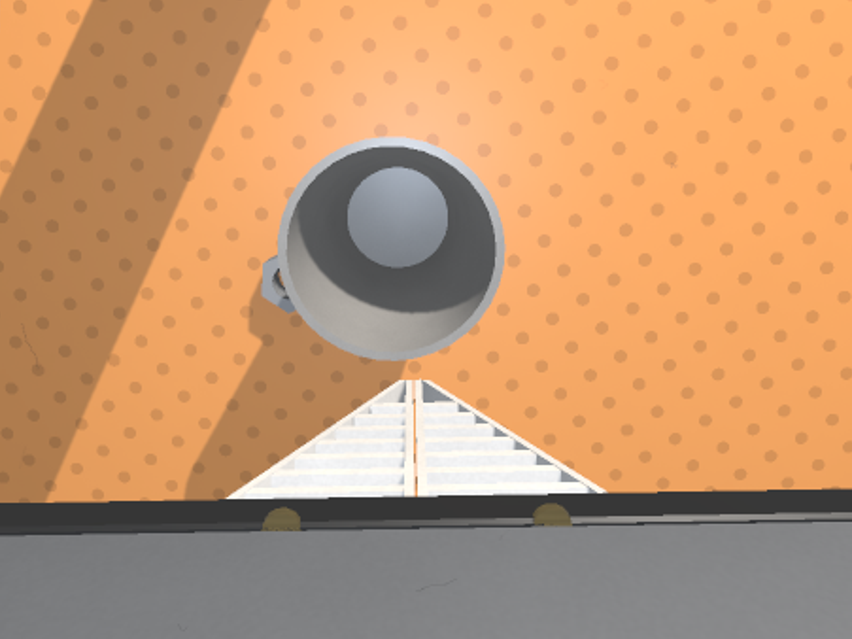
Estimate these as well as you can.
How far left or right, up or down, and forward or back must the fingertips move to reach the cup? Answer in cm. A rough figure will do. Estimate: 1 cm to the left, 0 cm up and 15 cm forward.
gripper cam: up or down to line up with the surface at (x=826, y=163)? Up, as the camera sees it.
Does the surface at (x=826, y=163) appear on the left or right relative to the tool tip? I'd say right.
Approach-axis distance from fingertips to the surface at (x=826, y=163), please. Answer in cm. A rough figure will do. 15 cm more.
